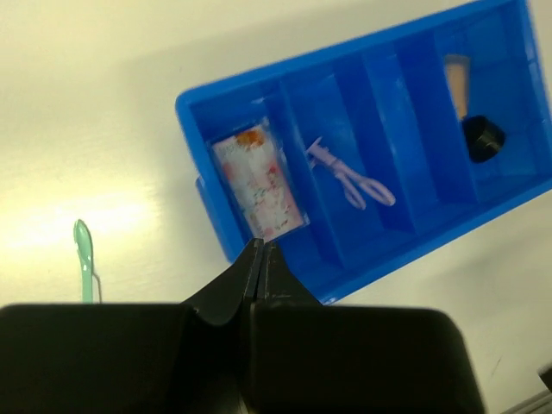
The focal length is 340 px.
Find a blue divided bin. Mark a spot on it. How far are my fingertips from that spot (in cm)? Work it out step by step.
Where the fingertips would meet: at (262, 248), depth ≈ 14.9 cm
Blue divided bin: at (371, 94), depth ≈ 31.0 cm
Ahead = object depth - fingertip depth = 31.0 - 14.9 = 16.1 cm
Right of the fingertips ≈ 9.3 cm
Down from the fingertips ≈ -12.3 cm
Distance = sqrt(ahead^2 + right^2 + down^2) = sqrt(16.1^2 + 9.3^2 + (-12.3)^2) = 22.3 cm
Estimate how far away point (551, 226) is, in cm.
46.4
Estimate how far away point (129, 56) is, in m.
0.302
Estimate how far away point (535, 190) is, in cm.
33.9
